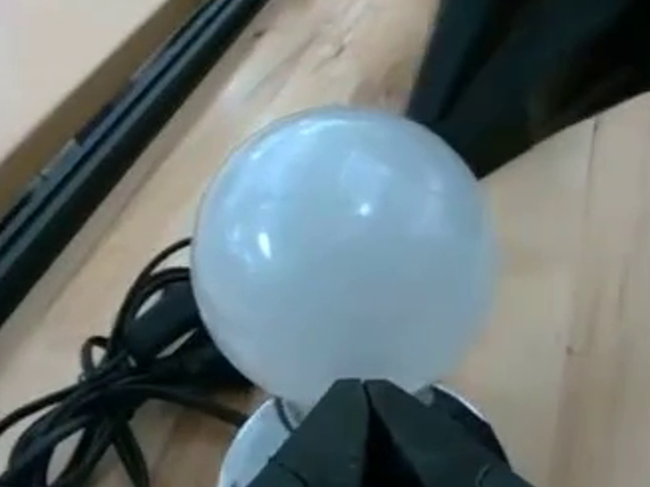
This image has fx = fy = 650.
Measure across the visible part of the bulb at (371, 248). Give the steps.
Real span ≈ 5.9 cm
Edge pixels: (190, 275), (489, 231)
Span in pixels = sqrt((489 - 190)^2 + (275 - 231)^2) = 302 px
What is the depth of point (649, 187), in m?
0.30
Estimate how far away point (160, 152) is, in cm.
36.9
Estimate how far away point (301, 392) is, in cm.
12.4
